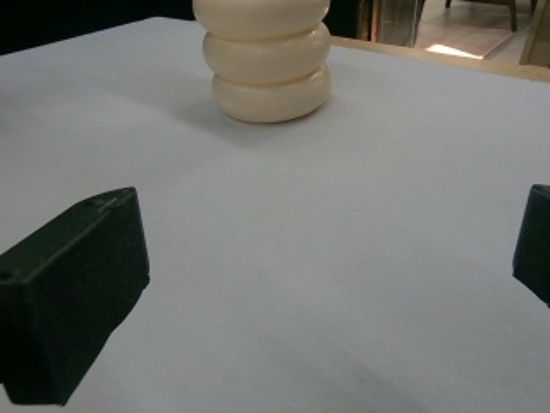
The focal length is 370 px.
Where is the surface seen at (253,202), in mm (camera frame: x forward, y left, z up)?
(229, 12, 3)

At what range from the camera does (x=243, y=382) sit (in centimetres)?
14.2

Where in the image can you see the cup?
(265, 61)

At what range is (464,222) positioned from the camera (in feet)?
0.64

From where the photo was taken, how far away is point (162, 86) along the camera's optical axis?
1.301 ft

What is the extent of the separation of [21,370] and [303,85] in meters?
0.27

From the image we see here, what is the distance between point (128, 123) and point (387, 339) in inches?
11.14

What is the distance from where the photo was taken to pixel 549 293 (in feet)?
0.22

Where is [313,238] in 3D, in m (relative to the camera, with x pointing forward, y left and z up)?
(0.198, -0.021, -0.017)

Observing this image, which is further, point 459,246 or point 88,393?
point 459,246

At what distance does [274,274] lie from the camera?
0.595ft

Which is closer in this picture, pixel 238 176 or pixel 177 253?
pixel 177 253

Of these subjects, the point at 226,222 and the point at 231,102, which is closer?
the point at 226,222

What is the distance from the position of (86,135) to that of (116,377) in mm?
234

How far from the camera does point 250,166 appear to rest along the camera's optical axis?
0.26m

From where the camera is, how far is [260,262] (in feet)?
0.62

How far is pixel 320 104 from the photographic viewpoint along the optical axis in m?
0.31

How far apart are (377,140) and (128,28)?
52.6 cm
